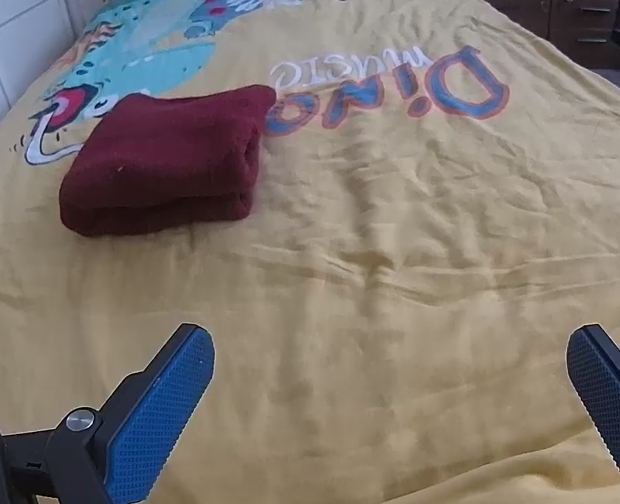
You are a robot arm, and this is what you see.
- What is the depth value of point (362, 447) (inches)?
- About 10.6 in.
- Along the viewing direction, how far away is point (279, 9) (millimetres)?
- Point (279, 9) sits about 1013 mm away.
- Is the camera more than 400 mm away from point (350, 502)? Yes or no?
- no
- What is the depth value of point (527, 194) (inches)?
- Roughly 14.9 in.
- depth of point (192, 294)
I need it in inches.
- Somewhere near 15.2 in.
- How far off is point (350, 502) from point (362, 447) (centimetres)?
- My estimate is 4.1 cm.
